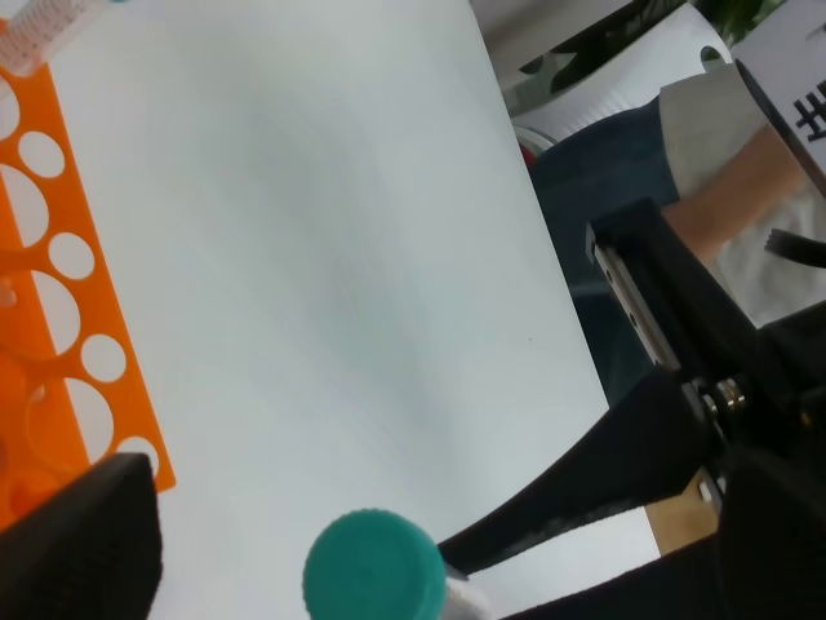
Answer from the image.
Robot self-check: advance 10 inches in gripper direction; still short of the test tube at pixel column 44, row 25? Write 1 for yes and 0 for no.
0
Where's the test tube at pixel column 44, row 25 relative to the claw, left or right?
left
